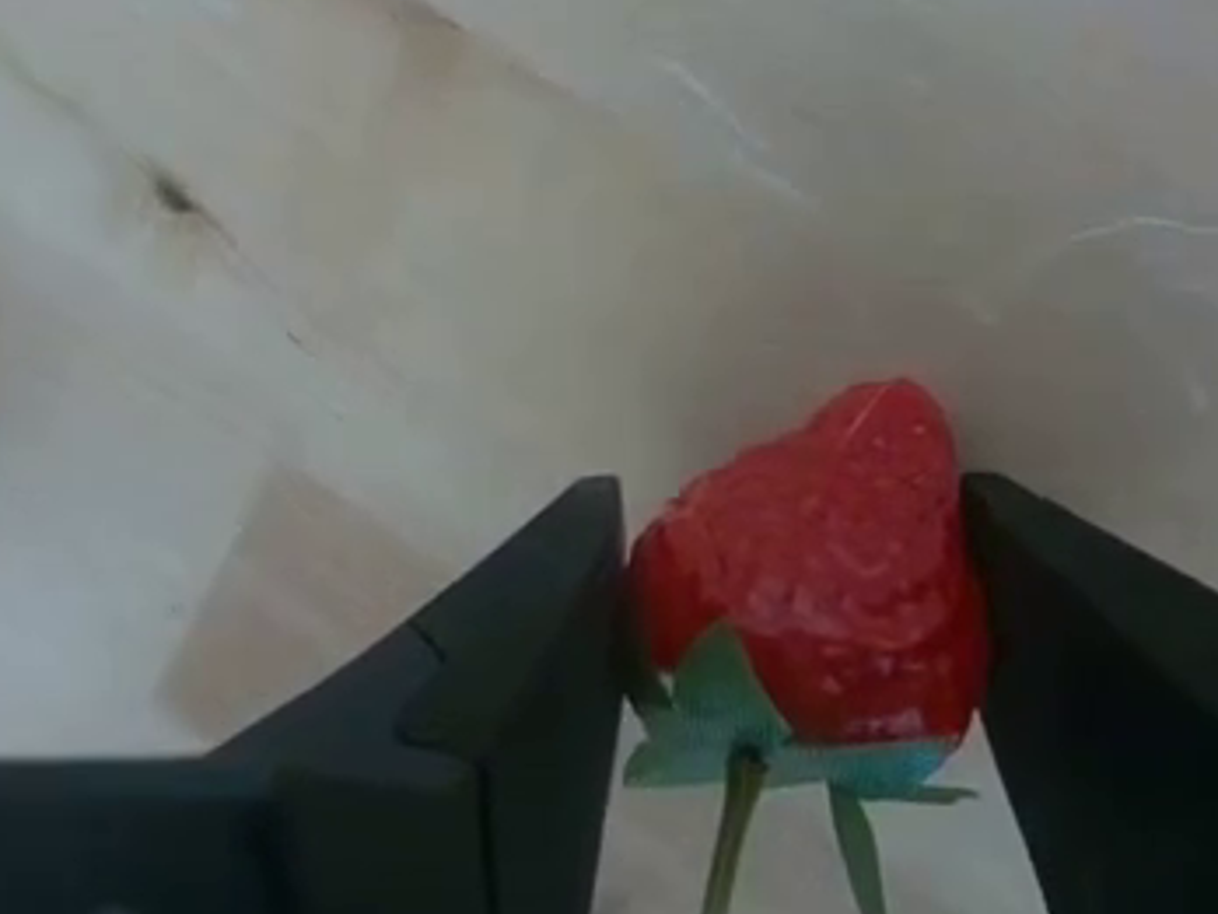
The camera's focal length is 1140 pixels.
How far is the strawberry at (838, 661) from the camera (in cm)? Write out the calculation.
True size ≈ 2.8 cm
Opposite edges: (635, 661), (985, 661)
Apparent size = 985 - 635 = 350 px
Depth = focal length · true size / apparent size = 1140 · 2.8 / 350 = 9.1 cm
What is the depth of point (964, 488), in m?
0.103
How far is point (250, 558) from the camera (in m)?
0.131
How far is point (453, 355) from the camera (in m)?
0.121
